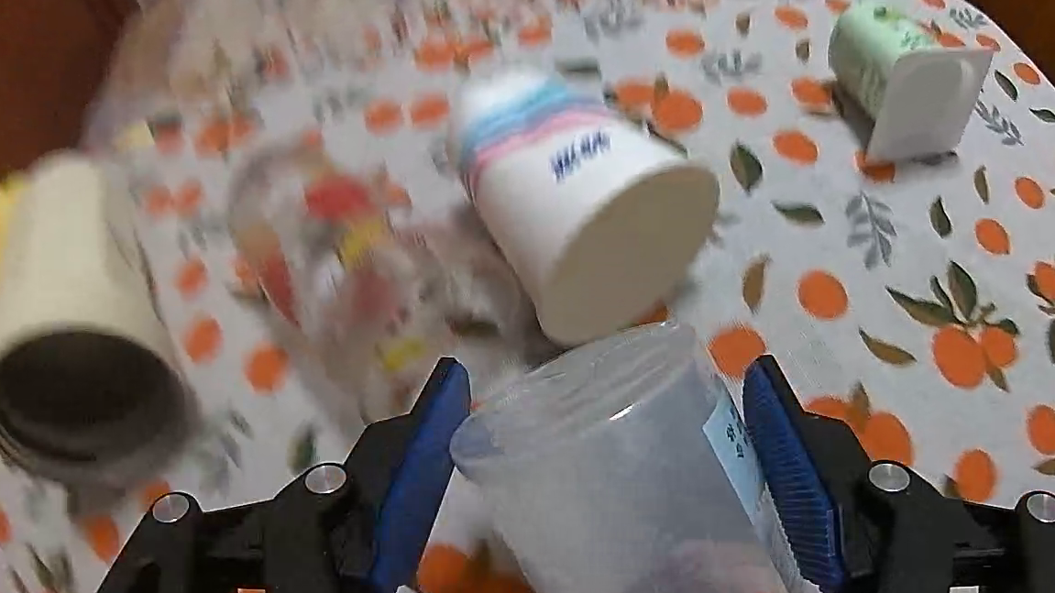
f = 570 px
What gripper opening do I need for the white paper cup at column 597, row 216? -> 58 mm.
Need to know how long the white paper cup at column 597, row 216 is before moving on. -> 95 mm.
